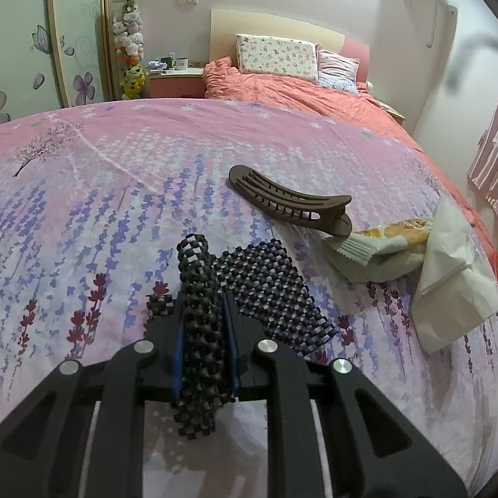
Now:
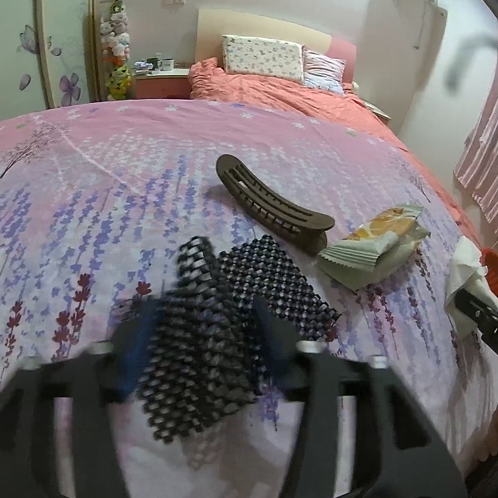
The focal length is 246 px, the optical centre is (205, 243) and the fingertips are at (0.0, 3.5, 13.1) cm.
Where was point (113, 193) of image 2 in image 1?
[130, 192]
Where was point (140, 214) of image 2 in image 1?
[157, 213]
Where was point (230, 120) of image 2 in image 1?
[247, 120]
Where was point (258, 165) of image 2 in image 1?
[276, 166]
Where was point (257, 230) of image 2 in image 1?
[275, 230]
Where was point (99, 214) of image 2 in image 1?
[116, 213]
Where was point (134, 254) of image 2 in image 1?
[151, 253]
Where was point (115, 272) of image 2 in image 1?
[132, 271]
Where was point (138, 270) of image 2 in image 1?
[156, 270]
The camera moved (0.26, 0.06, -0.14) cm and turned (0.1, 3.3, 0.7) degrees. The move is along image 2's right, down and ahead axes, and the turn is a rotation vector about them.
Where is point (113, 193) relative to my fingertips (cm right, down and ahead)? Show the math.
In image 1: (130, 192)
Lens distortion: small
Without the rotation = (130, 192) rotated by (-0.1, -3.3, -0.7) degrees = (114, 192)
Disparity in x = 114 - 113 = 1 px, too small to triangulate
Depth ≈ 18.6 cm
Right of the camera ≈ -7.4 cm
Down from the camera ≈ -4.0 cm
Offset = (right, down, depth) - fingertips = (-7.4, -4.0, 18.6) - (0.0, 3.5, 13.1) = (-7.4, -7.5, 5.5) cm
Would closing now pinch that exact spot? no
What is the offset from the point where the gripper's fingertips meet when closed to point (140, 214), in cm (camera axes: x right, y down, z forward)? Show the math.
In image 1: (157, 213)
Lens distortion: small
Without the rotation = (157, 213) rotated by (-0.1, -3.3, -0.7) degrees = (142, 214)
Disparity in x = 142 - 140 = 2 px, too small to triangulate
Depth ≈ 17.4 cm
Right of the camera ≈ -4.8 cm
Down from the camera ≈ -2.1 cm
Offset = (right, down, depth) - fingertips = (-4.8, -2.1, 17.4) - (0.0, 3.5, 13.1) = (-4.8, -5.6, 4.3) cm
Would closing now pinch that exact spot? no
